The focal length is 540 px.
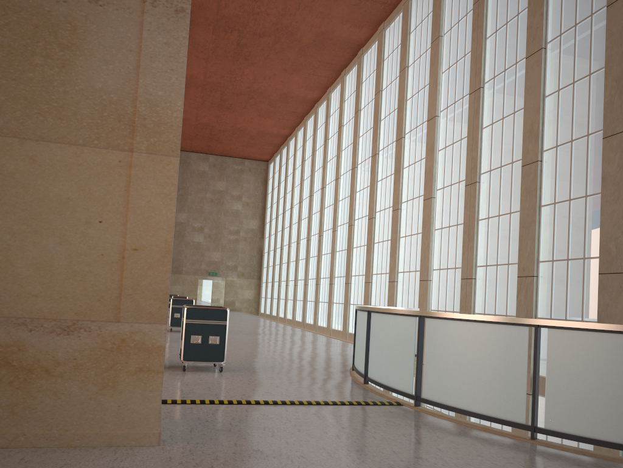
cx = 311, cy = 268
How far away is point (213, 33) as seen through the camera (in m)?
32.2

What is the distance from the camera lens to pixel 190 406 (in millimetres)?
8835

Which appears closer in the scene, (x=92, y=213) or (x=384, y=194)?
(x=92, y=213)

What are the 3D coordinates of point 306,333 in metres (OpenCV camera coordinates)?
(-0.25, 3.47, 29.09)

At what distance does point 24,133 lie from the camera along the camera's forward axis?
20.5 ft

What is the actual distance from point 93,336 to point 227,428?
7.59 feet

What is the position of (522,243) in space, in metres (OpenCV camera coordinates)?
(6.57, -0.80, 16.72)

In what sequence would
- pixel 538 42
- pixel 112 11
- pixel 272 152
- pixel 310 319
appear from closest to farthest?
pixel 112 11
pixel 538 42
pixel 310 319
pixel 272 152

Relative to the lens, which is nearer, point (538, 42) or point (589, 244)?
point (589, 244)

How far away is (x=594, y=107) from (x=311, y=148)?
3086cm

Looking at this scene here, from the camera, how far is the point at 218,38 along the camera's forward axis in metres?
32.8

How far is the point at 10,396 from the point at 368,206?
25.6m

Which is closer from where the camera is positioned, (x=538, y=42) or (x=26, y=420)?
(x=26, y=420)

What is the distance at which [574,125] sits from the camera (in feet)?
49.7

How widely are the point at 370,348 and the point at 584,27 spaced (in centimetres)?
1103

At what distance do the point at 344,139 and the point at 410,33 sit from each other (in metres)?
10.0

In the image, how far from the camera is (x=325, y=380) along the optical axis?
12529 millimetres

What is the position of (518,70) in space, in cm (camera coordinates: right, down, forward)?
(685, -659, 1785)

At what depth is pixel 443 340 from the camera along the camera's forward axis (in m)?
9.35

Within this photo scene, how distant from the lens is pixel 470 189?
65.2ft

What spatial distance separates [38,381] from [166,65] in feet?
13.3

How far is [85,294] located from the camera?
20.9 ft

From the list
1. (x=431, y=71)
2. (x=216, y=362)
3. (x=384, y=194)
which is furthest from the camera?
(x=384, y=194)
